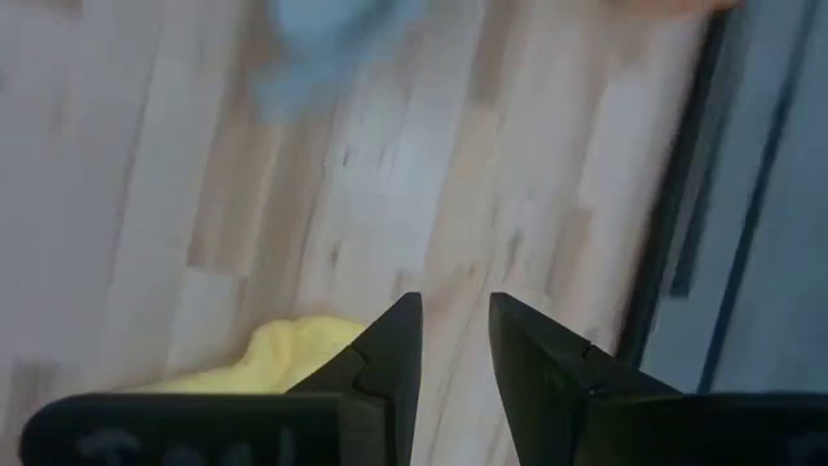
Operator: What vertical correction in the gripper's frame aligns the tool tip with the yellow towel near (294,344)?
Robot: 13.1 cm down
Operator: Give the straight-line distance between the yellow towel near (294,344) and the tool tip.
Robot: around 23.6 cm
